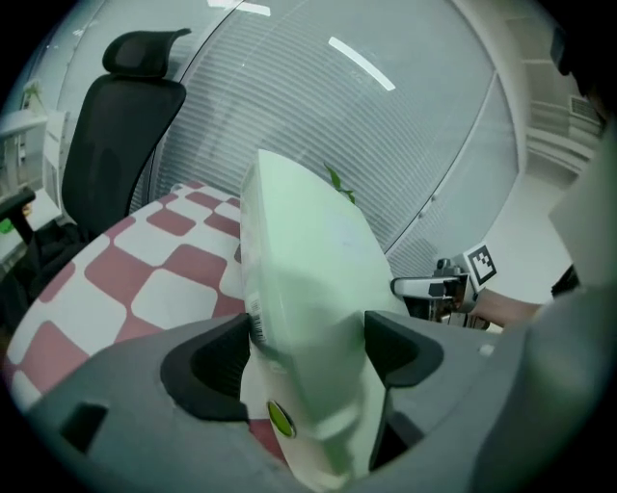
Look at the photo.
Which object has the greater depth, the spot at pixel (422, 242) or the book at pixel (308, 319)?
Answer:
The spot at pixel (422, 242)
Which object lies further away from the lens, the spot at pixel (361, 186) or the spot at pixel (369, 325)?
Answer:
The spot at pixel (361, 186)
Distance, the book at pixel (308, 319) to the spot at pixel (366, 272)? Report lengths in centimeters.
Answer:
7.9 cm
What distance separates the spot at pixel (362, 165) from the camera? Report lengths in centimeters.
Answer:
47.9 cm
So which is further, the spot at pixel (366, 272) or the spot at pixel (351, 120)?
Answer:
The spot at pixel (351, 120)
